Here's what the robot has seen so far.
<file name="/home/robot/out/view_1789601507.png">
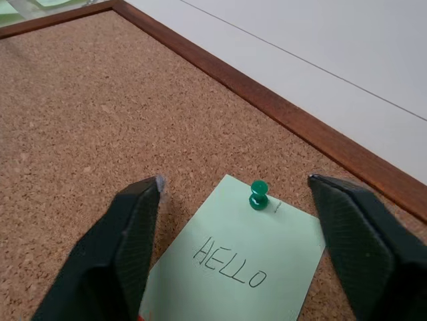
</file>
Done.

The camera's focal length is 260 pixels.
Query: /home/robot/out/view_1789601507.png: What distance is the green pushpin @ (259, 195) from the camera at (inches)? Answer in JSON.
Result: {"answer_in": 4.1}
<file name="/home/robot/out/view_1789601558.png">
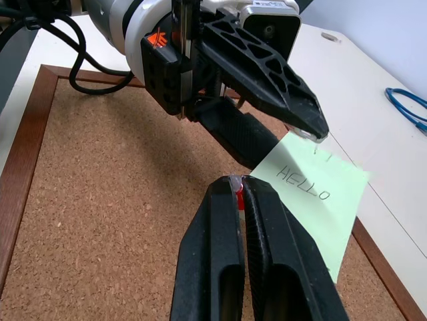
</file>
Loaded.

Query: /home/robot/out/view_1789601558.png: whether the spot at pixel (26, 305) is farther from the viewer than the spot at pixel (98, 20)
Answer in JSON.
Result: {"answer": false}
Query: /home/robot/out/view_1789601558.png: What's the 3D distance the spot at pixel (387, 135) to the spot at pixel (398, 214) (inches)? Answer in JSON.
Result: {"answer_in": 7.3}
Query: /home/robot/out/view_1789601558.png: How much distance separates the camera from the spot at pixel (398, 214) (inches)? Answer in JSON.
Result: {"answer_in": 11.5}
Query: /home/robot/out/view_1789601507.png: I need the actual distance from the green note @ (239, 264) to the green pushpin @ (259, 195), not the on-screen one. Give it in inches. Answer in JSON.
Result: {"answer_in": 1.1}
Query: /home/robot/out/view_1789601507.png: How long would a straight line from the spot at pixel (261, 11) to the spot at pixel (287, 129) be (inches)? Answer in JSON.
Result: {"answer_in": 7.7}
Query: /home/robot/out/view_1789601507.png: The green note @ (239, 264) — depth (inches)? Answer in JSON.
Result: {"answer_in": 3.8}
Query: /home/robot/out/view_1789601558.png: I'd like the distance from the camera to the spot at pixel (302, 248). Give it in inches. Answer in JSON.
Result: {"answer_in": 2.5}
